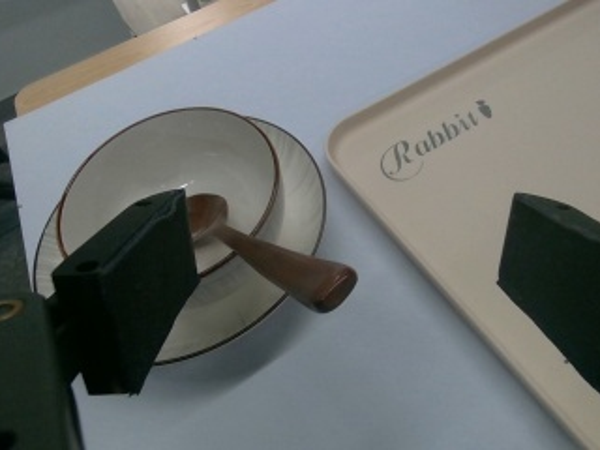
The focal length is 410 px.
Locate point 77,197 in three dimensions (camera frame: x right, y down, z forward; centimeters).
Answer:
(-11.8, -1.5, 22.3)

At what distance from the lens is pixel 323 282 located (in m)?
0.112

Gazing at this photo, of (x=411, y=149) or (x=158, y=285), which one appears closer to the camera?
(x=158, y=285)

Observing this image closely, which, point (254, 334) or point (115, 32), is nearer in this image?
point (254, 334)

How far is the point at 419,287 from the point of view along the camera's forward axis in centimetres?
22.9

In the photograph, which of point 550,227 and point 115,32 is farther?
point 115,32

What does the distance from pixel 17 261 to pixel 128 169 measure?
1198 millimetres

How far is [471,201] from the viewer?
0.253 meters

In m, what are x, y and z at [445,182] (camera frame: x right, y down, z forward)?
(0.096, -0.028, 0.264)

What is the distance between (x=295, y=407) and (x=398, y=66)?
0.282 meters

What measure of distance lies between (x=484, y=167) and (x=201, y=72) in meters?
0.272

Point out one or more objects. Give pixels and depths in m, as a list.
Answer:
- tray (580, 113): 0.278 m
- plate (299, 201): 0.261 m
- spoon (270, 254): 0.145 m
- bowl (167, 177): 0.254 m

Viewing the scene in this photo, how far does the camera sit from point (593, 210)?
234mm

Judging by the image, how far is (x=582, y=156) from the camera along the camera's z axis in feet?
0.842

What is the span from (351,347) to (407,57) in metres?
0.260

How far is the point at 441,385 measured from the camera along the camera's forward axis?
0.198m

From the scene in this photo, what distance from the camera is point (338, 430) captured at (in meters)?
0.195

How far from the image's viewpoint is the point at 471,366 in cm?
20.0
